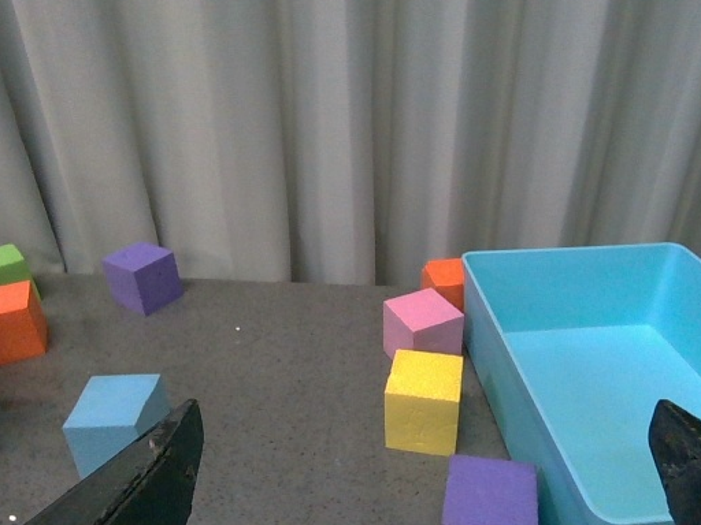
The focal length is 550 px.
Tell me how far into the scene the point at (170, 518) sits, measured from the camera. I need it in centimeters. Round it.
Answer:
Approximately 9 centimeters.
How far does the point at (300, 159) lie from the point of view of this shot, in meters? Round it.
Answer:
Approximately 0.67 meters.
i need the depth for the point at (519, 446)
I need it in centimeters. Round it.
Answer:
Approximately 40 centimeters.
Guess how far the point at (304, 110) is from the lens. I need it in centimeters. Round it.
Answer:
Approximately 63 centimeters.
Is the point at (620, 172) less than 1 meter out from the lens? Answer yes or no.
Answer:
Yes.
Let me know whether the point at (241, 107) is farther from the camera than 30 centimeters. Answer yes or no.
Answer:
Yes.
